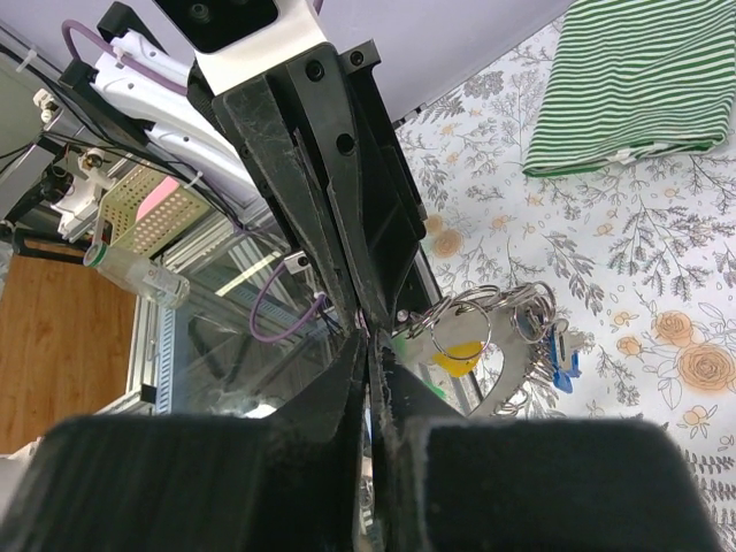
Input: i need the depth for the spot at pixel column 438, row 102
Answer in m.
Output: Approximately 0.683 m.
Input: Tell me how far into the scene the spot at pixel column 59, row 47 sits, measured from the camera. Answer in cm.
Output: Approximately 57.9 cm.
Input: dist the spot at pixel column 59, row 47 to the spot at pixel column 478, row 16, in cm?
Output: Approximately 58.3 cm.
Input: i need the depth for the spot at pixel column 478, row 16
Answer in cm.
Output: Approximately 67.1 cm.
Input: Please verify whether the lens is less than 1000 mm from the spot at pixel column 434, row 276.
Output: Yes.
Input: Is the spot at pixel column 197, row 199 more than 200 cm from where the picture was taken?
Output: No.
